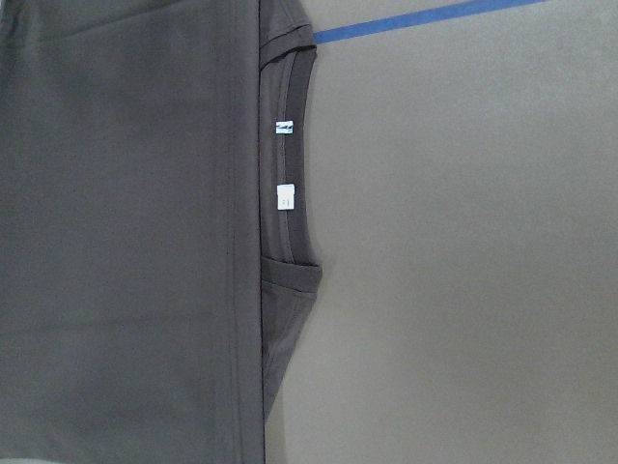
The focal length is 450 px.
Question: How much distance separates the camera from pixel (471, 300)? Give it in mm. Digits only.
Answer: 288

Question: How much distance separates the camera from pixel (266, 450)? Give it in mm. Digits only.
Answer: 322

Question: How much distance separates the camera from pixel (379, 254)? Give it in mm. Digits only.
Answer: 312

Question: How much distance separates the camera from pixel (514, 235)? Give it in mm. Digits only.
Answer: 284

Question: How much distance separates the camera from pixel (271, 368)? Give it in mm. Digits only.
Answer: 328

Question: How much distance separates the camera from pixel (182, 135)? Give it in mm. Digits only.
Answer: 377

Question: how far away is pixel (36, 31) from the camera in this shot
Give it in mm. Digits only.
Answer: 461

